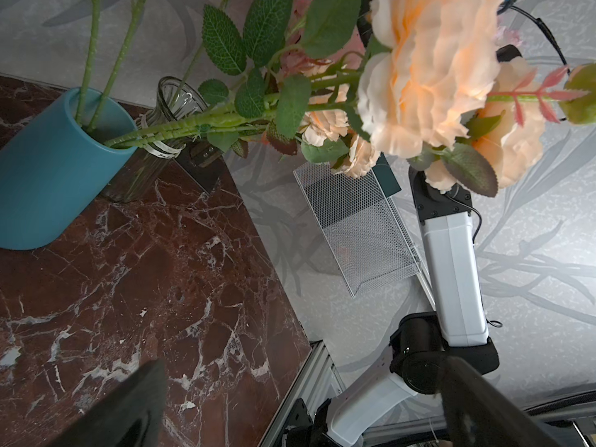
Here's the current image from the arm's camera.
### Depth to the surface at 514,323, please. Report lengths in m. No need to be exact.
About 0.69 m.

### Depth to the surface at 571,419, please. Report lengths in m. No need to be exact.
About 0.65 m.

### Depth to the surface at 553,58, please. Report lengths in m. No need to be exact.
About 0.58 m.

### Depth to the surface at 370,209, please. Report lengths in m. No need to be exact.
About 0.70 m.

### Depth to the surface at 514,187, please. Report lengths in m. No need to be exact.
About 0.64 m.

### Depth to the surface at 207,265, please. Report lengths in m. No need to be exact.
About 0.62 m.

